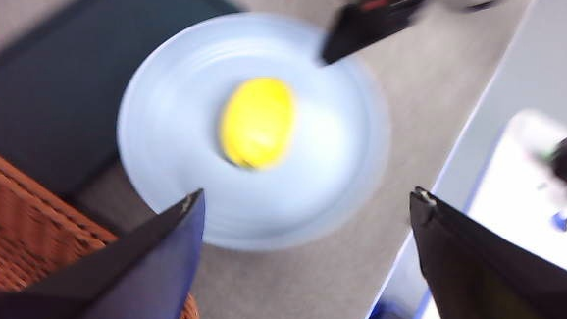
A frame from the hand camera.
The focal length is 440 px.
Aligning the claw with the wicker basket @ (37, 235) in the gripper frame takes 19.8 centimeters to the left and 12.6 centimeters down.
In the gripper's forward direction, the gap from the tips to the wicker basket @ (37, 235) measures 16.0 centimeters.
